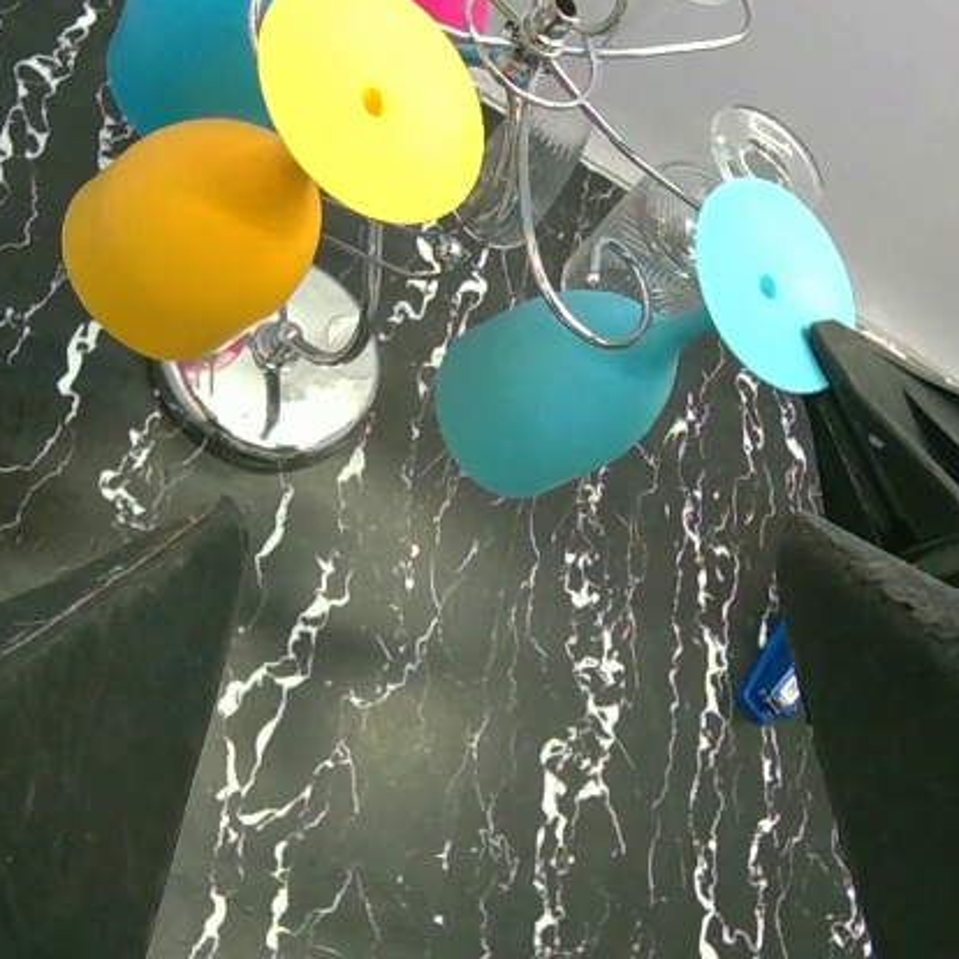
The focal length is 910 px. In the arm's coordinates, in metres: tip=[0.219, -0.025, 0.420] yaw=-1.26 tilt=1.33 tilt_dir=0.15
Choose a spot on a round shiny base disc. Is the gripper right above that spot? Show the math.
Round shiny base disc: pixel (218, 397)
Going straight down, the gripper lands at: (87, 708)
Gap right in the image ~ 0.038 m
Gap up in the image ~ 0.177 m
Image right, in the arm's axes = (cos(yaw), sin(yaw)) = (cos(-1.26), sin(-1.26)) = (0.306, -0.952)
Image up, in the arm's axes = (-sin(yaw), cos(yaw)) = (0.952, 0.306)
Move = gap right * image right + gap up * image up = 0.038 * (0.306, -0.952) + 0.177 * (0.952, 0.306) = (0.180, 0.018) m
Target = tip + move = (0.219, -0.025) + (0.180, 0.018) = (0.399, -0.007) m
Distance to move = sqrt(0.180**2 + 0.018**2) = 0.181 m
Lined up (within 0.02 m)? 0.181 >= 0.02, so no
